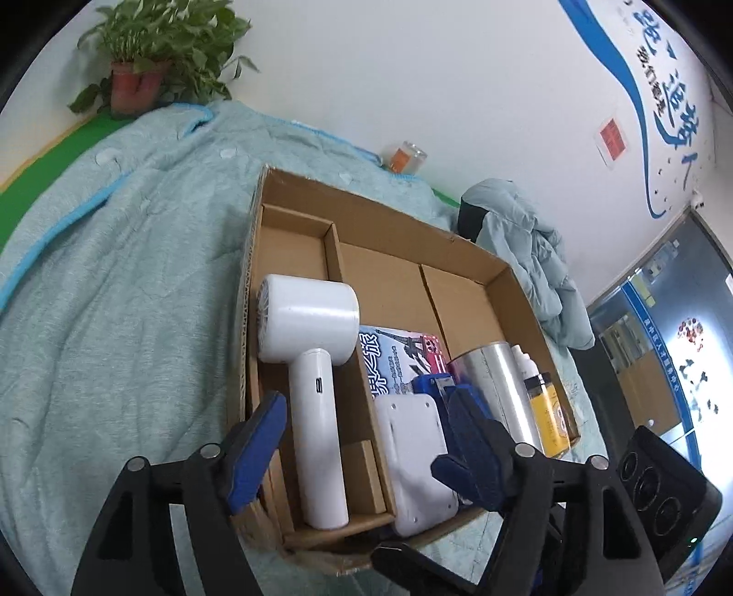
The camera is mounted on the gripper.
the surface at (484,290) depth beyond the surface at (455,383) = 22.8 centimetres
the surface at (585,352) camera range = 204.6 centimetres
distance camera to the surface at (191,396) = 18.1 centimetres
